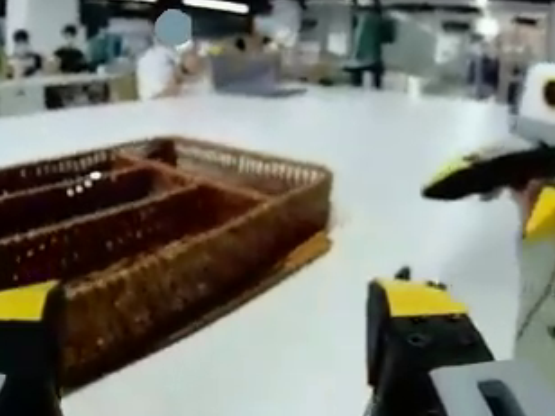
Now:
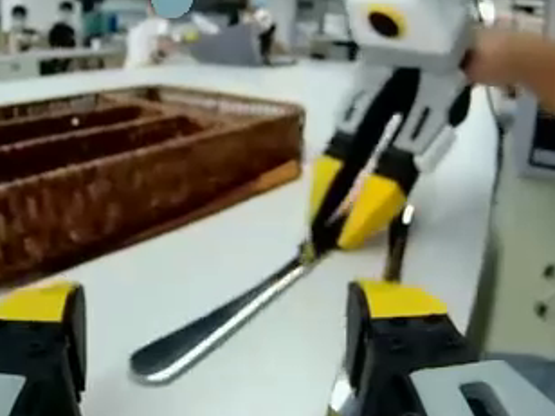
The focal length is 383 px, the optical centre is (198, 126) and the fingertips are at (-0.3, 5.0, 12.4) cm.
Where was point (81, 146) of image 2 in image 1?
[99, 229]
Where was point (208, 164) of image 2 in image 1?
[236, 250]
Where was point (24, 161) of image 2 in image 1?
[36, 248]
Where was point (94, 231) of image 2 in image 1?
[122, 336]
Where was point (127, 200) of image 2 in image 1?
[155, 304]
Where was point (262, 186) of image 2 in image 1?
[291, 265]
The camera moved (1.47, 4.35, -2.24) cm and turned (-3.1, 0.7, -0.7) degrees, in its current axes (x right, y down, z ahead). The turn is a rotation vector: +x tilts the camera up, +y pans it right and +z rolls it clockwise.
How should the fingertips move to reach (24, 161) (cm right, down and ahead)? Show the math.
Match in image 1: (36, 248)
Lens distortion: too large to triangulate
Depth by eye: about 25.8 cm
Right of the camera: about -12.7 cm
Down from the camera: about 2.5 cm
Offset = (right, down, depth) - fingertips = (-12.7, 2.5, 25.8) - (-0.3, 5.0, 12.4) = (-12.4, -2.5, 13.4) cm
Would the fingertips close on that exact spot? no
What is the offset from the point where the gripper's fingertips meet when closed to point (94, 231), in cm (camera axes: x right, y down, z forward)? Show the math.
Match in image 1: (122, 336)
Lens distortion: too large to triangulate
Depth by eye: about 21.1 cm
Right of the camera: about -6.0 cm
Down from the camera: about 6.1 cm
Offset = (right, down, depth) - fingertips = (-6.0, 6.1, 21.1) - (-0.3, 5.0, 12.4) = (-5.7, 1.1, 8.7) cm
Would the fingertips close on that exact spot? no
